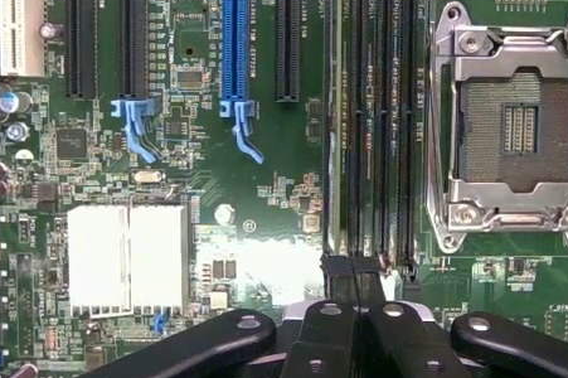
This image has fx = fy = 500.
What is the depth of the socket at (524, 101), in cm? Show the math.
Physical span ≈ 8.3 cm
Edge pixels: (524, 28), (524, 231)
Span in the image = 231 − 28 = 203 px
Depth = focal length × physical span ÷ span in the image = 500 × 8.3 ÷ 203 = 20.4 cm
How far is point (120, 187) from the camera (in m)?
0.200
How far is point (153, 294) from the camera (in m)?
0.194
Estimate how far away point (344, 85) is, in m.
0.200
